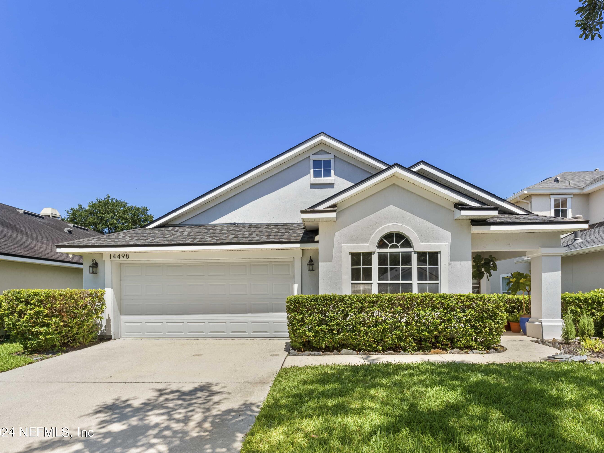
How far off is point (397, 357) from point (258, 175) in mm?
7982

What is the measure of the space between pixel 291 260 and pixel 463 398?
20.7ft

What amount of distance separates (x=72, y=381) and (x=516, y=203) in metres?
20.3

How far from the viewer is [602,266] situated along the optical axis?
37.9ft

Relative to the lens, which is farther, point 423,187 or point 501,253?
point 501,253

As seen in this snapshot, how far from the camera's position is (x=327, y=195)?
11.9 meters

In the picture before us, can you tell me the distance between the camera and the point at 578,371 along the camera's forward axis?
5292mm

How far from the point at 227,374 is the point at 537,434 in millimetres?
5061

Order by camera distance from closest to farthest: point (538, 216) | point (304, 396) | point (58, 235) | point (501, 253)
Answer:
point (304, 396), point (538, 216), point (501, 253), point (58, 235)

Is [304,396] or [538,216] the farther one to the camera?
[538,216]

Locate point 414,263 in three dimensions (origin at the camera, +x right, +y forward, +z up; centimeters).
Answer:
(301, 831, -98)

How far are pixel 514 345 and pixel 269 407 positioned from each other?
281 inches

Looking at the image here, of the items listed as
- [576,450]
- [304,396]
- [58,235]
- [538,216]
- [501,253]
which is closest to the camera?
[576,450]

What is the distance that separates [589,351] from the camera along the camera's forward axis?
23.1ft

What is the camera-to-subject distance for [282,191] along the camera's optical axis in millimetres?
12181

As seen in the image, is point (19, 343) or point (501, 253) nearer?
point (19, 343)

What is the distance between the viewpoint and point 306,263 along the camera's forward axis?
32.4 ft

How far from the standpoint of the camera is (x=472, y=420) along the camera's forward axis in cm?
368

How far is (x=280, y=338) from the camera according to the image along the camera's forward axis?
9.82 meters

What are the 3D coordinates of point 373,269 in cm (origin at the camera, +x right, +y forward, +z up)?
(191, 837, -114)

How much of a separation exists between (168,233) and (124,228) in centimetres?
3638

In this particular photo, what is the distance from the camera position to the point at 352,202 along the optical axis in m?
8.51

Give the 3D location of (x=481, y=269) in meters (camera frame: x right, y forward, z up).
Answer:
(7.00, 12.02, -1.68)
